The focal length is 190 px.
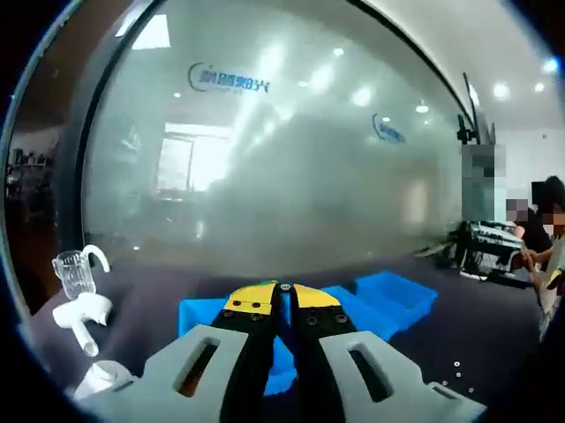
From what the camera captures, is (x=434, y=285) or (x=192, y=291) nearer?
(x=192, y=291)

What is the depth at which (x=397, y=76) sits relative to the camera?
27.16 inches

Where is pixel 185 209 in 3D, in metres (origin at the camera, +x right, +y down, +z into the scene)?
(-0.245, 0.015, 0.403)

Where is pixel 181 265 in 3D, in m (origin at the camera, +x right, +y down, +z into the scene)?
(-0.274, 0.161, 0.406)

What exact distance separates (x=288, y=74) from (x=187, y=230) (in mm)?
520

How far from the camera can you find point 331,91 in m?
0.531

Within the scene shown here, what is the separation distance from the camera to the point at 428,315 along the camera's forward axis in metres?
0.250

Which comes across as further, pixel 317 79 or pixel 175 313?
pixel 317 79

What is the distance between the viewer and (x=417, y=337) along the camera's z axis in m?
0.197

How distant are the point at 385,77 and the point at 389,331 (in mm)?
954

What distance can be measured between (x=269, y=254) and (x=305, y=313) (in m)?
0.432

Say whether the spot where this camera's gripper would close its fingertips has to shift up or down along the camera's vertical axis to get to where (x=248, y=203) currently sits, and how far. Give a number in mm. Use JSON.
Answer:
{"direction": "up", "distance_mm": 50}

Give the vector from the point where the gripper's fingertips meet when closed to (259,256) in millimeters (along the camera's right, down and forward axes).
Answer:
(-73, 91, 359)

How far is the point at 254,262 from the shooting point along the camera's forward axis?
1.571 feet

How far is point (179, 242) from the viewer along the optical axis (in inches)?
15.80

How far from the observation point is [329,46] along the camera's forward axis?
519mm

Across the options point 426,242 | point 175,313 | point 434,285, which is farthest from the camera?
point 426,242

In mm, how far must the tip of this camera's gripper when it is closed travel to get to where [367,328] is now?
214

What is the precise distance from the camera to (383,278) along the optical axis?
0.382 m

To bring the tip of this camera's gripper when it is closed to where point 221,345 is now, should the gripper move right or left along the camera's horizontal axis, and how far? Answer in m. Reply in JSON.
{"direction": "left", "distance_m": 0.020}

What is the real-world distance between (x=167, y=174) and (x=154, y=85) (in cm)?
26.3

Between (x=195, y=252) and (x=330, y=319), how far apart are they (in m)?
0.437

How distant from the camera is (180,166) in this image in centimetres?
39.0

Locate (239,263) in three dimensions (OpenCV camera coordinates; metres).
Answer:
(-0.127, 0.157, 0.463)

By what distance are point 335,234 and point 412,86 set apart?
3.227ft

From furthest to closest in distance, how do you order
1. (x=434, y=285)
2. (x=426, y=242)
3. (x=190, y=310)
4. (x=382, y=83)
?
(x=426, y=242) > (x=382, y=83) > (x=434, y=285) > (x=190, y=310)

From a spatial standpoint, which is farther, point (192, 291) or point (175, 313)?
point (192, 291)
